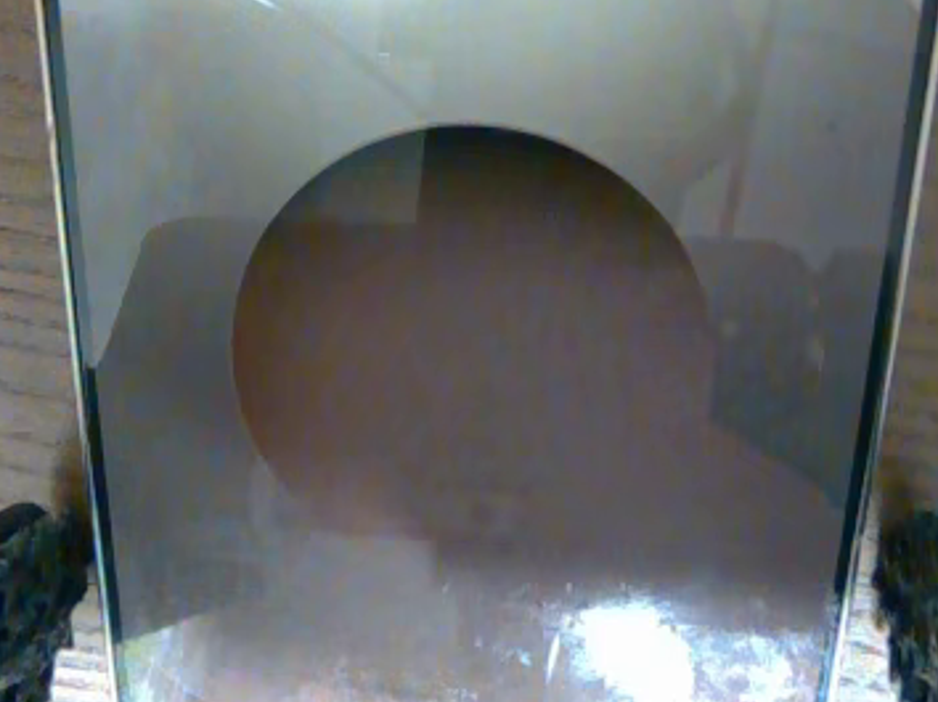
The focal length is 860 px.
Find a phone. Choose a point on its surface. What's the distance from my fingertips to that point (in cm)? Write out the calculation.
Where the fingertips would meet: at (478, 560), depth: about 9.5 cm
Phone: at (494, 33), depth: about 8.0 cm
Ahead = object depth - fingertip depth = 8.0 - 9.5 = -1.5 cm
Right of the fingertips: about 0.2 cm
Down from the fingertips: about -5.4 cm
Distance = sqrt(ahead^2 + right^2 + down^2) = sqrt((-1.5)^2 + 0.2^2 + (-5.4)^2) = 5.6 cm
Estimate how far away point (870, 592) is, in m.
0.098
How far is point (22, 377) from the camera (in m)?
0.094
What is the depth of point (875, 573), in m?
0.097
